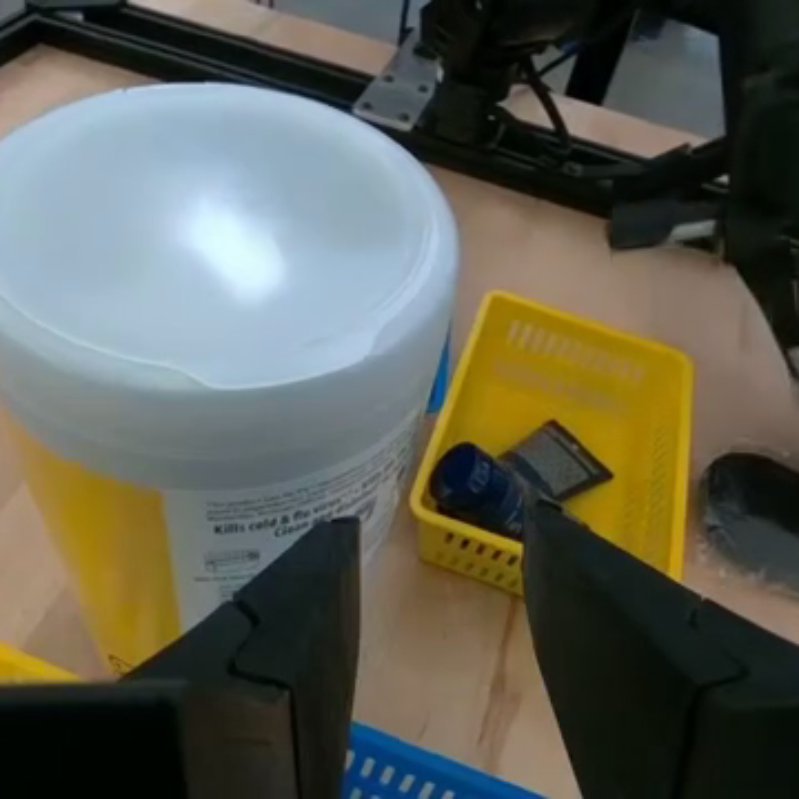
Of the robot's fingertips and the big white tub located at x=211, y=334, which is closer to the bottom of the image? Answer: The robot's fingertips
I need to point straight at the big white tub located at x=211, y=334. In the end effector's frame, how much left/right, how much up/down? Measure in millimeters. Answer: Left 38 millimeters and up 24 millimeters
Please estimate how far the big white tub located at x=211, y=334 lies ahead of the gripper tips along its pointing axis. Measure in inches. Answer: 1.0 inches
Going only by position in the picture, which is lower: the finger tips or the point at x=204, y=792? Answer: The point at x=204, y=792
